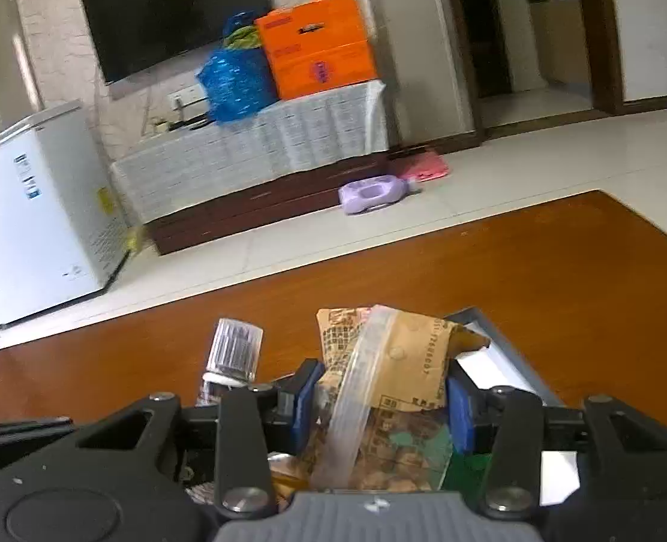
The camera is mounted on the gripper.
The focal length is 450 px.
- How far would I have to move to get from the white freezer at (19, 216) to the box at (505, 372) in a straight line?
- 2.11m
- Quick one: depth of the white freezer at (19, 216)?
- 1.68m
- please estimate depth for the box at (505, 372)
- 0.31m
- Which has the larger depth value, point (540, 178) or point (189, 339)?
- Point (540, 178)
